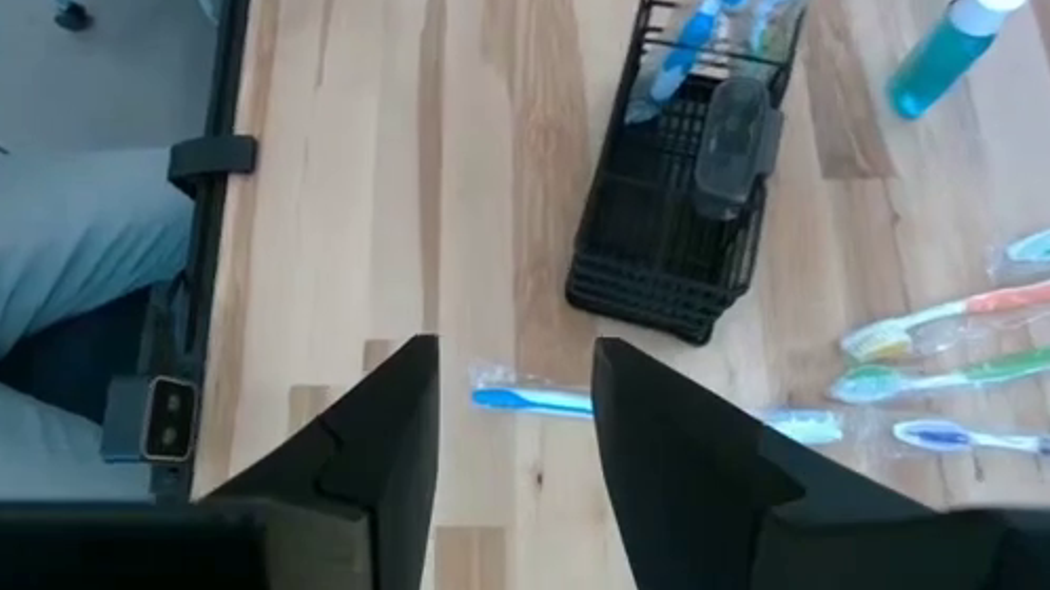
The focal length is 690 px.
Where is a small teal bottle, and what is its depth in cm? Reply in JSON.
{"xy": [960, 41], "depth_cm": 33.5}
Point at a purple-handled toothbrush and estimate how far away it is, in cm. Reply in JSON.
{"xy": [937, 435], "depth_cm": 33.4}
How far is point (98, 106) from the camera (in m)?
1.551
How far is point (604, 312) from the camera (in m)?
0.373
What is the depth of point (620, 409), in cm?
8.9
